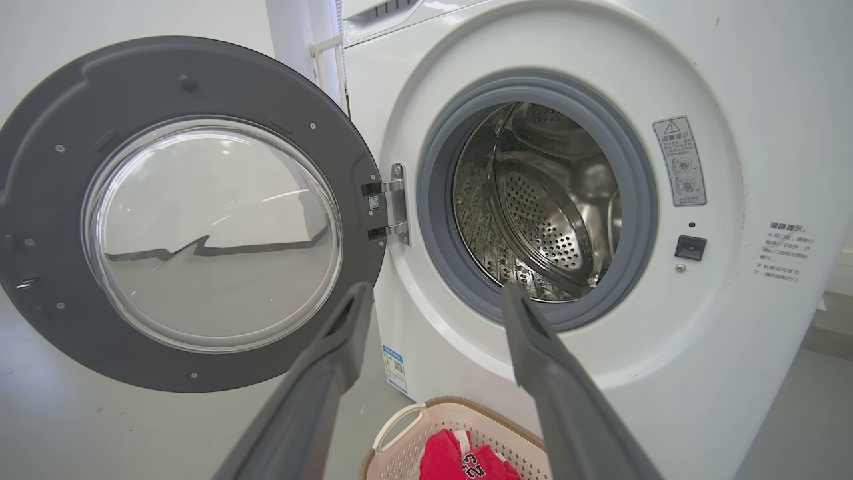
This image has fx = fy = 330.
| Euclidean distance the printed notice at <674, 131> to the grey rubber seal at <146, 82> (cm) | 54.2 |
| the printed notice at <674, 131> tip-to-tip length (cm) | 8.2 |
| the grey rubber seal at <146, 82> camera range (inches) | 13.6 |
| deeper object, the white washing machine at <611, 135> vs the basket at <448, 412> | basket |
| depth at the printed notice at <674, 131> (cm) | 29.0 |
